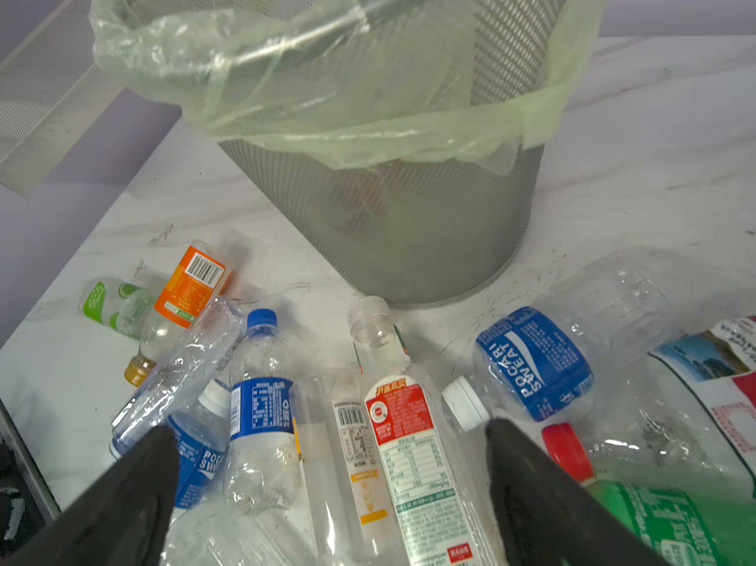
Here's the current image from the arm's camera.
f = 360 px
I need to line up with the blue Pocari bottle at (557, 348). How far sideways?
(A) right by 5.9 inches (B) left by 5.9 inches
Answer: A
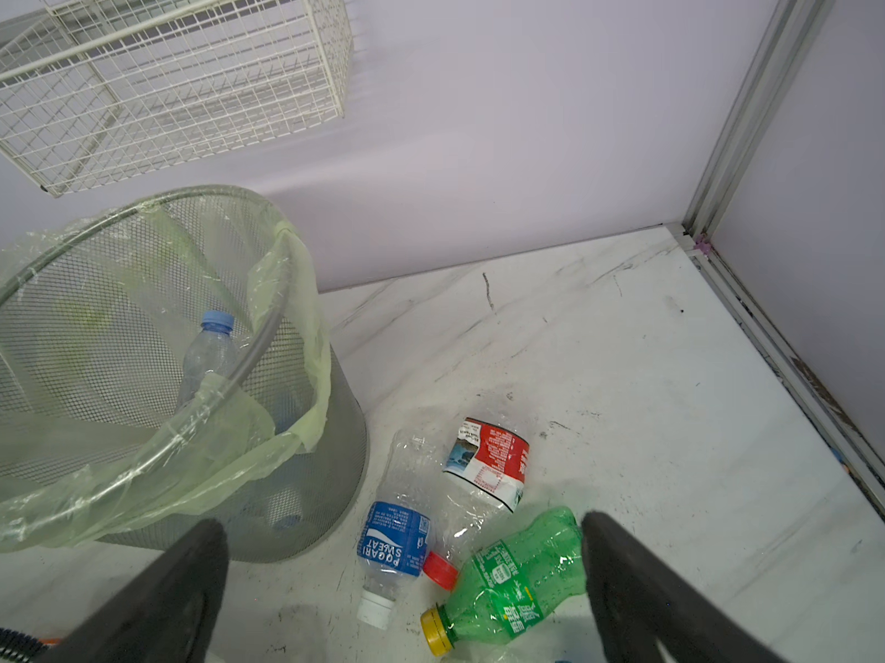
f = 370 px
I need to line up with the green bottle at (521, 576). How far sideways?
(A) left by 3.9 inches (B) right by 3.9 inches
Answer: B
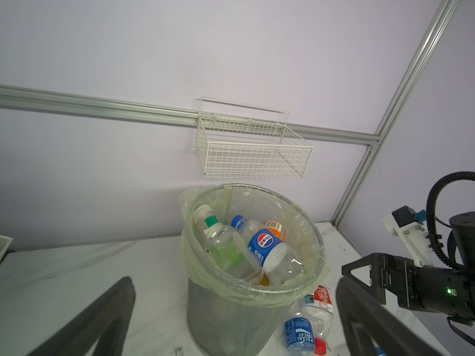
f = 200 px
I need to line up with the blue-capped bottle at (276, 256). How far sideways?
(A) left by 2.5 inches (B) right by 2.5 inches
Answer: B
